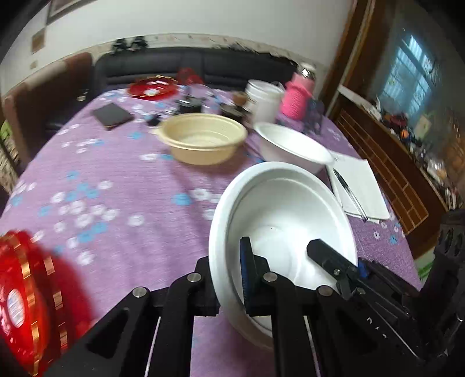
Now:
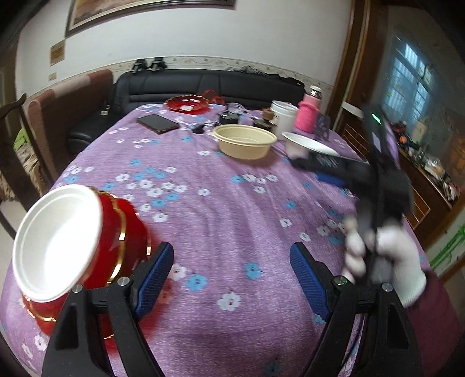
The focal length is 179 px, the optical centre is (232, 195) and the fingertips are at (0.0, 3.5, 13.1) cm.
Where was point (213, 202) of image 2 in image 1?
[144, 237]
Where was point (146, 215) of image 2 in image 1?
[71, 255]
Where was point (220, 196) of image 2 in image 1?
[155, 227]
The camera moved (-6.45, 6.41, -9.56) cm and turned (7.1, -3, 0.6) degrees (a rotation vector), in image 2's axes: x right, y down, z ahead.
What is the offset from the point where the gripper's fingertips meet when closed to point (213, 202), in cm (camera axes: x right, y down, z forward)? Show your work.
In image 1: (144, 237)
Lens distortion: too large to triangulate
Estimated depth: about 28.4 cm
Right of the camera = (x - centre x) * depth / focal length = (213 - 232) * 28.4 / 179 = -3.0 cm
Down from the camera = (y - centre y) * depth / focal length = (202 - 195) * 28.4 / 179 = 1.1 cm
Offset = (right, down, depth) - fingertips = (-3.0, 1.1, 28.4) - (0.0, 3.5, 13.1) = (-3.0, -2.4, 15.3) cm
Would closing now pinch that exact spot? no
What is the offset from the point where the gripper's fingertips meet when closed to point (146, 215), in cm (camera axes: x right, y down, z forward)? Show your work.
In image 1: (71, 255)
Lens distortion: too large to triangulate
Estimated depth: about 24.3 cm
Right of the camera: about -12.8 cm
Down from the camera: about 3.1 cm
Offset = (right, down, depth) - fingertips = (-12.8, 3.1, 24.3) - (0.0, 3.5, 13.1) = (-12.8, -0.4, 11.2) cm
Would closing now pinch that exact spot? no
